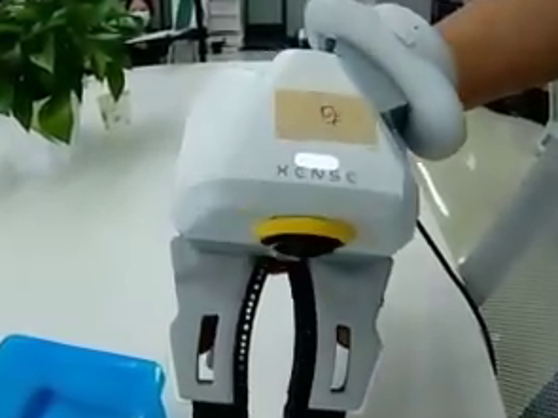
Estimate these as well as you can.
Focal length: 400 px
Seen from the camera, of the spot at 494,347 and the spot at 209,118 the further one is the spot at 494,347.
distance from the spot at 409,110 to the spot at 392,343 is roughly 23.3 cm
The distance between the lens and the spot at 392,343 is 29.1 cm.
The depth of the spot at 462,216 exceeds that of the spot at 555,241 by 187.9 cm.
The range from the camera to the spot at 532,413 is 24.4 cm.
From the spot at 209,118 to the spot at 494,347 it is 35.2 cm.
The spot at 409,110 is at a depth of 10.6 cm.
The straight-line distance between the spot at 555,241 and the spot at 462,216 is 205.3 cm.
